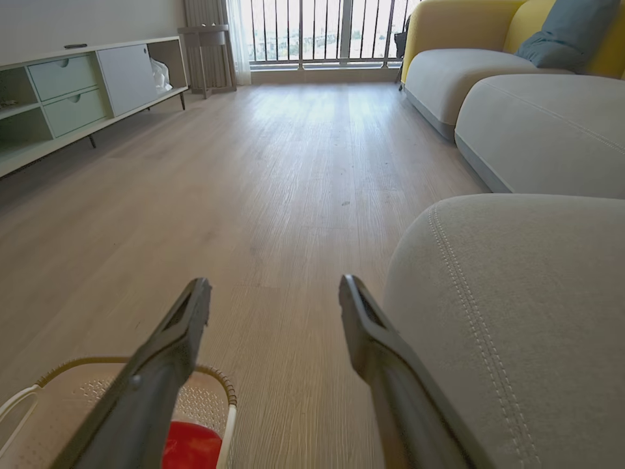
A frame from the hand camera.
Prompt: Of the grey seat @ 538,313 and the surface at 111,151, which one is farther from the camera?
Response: surface at 111,151

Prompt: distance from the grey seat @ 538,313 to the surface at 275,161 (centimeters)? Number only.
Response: 129.6

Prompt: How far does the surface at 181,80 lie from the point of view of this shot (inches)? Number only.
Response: 86.5

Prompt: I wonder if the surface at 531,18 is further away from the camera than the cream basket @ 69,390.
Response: yes

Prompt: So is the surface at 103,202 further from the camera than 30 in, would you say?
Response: yes

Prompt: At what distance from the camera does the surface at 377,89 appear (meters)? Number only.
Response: 2.673

